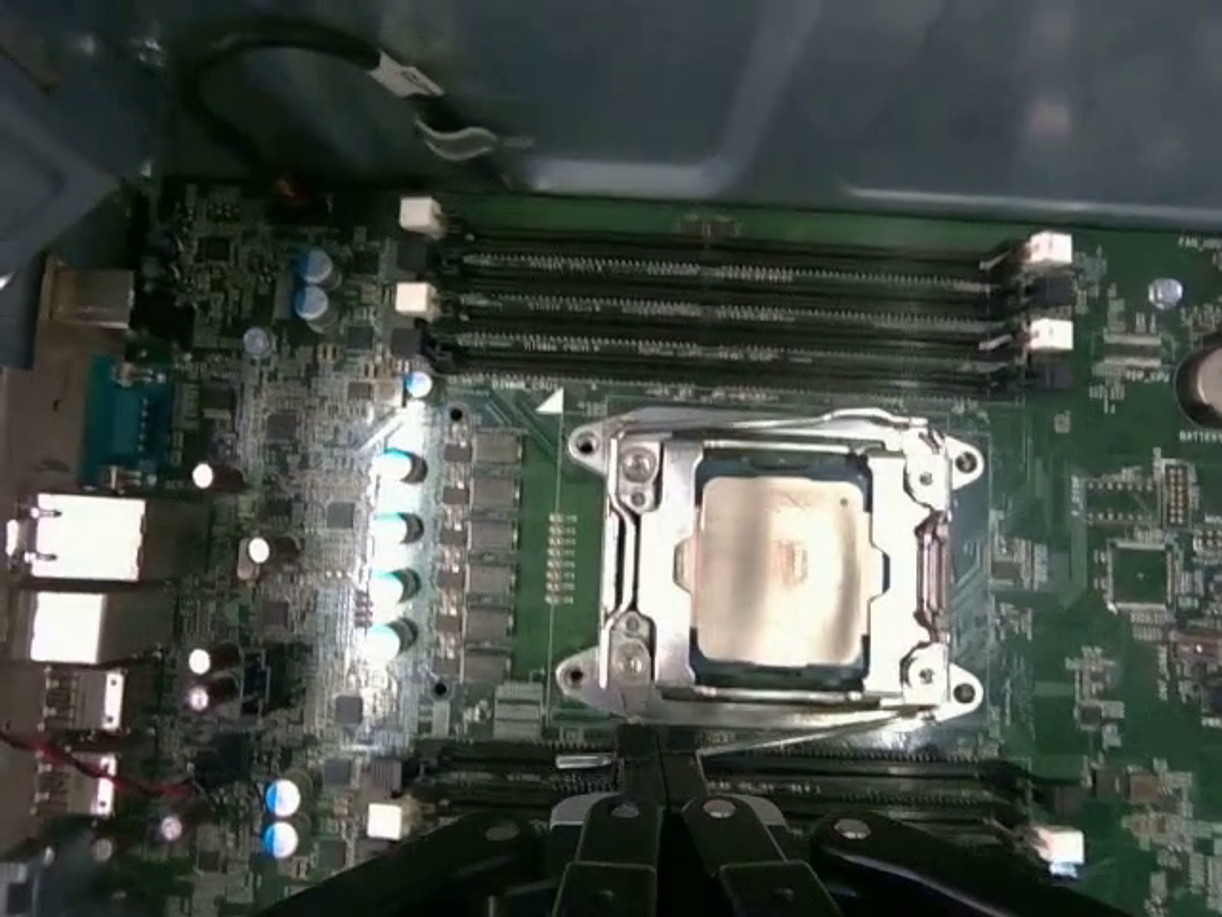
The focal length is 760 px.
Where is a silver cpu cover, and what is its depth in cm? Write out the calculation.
Pixel: (778, 545)
Edges: (603, 567), (947, 571)
Size in the image = √((947 − 603)² + (571 − 567)²) = 344 px
Real size ≈ 8.2 cm
Depth = focal length × real size / size in the image = 760 × 8.2 / 344 = 18.1 cm
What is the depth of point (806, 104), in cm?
15.1
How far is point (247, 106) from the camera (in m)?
0.15
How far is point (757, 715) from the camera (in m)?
0.18
